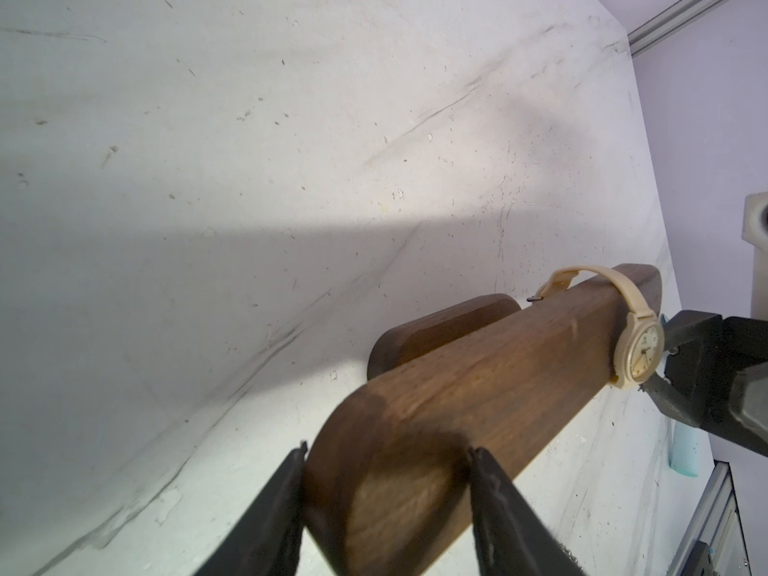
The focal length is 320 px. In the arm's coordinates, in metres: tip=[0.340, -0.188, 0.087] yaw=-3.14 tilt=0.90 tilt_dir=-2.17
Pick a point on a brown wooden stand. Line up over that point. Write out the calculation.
Brown wooden stand: pixel (491, 389)
Where the gripper would land: (392, 467)
Offset right in the image ≈ 0.025 m
Offset up in the image ≈ 0.021 m
Image right, in the arm's axes = (cos(yaw), sin(yaw)) = (cos(-3.14), sin(-3.14)) = (-1.000, -0.002)
Image up, in the arm's axes = (-sin(yaw), cos(yaw)) = (0.002, -1.000)
Move = offset right × image right + offset up × image up = 0.025 × (-1.000, -0.002) + 0.021 × (0.002, -1.000) = (-0.025, -0.021) m
Goal = tip + move = (0.340, -0.188) + (-0.025, -0.021) = (0.315, -0.209) m
Length of the move = √((-0.025)² + (-0.021)²) = 0.033 m
Lined up to begin with (within 0.02 m)? 0.033 ≥ 0.02, so no
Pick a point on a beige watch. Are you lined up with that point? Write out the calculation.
Beige watch: pixel (641, 342)
Where the gripper would land: (392, 467)
Offset right in the image ≈ 0.136 m
Offset up in the image ≈ 0.038 m
Image right, in the arm's axes = (cos(yaw), sin(yaw)) = (cos(-3.14), sin(-3.14)) = (-1.000, -0.002)
Image up, in the arm's axes = (-sin(yaw), cos(yaw)) = (0.002, -1.000)
Move = offset right × image right + offset up × image up = 0.136 × (-1.000, -0.002) + 0.038 × (0.002, -1.000) = (-0.136, -0.038) m
Goal = tip + move = (0.340, -0.188) + (-0.136, -0.038) = (0.204, -0.226) m
Length of the move = √((-0.136)² + (-0.038)²) = 0.141 m
Lined up (within 0.02 m)? 0.141 ≥ 0.02, so no
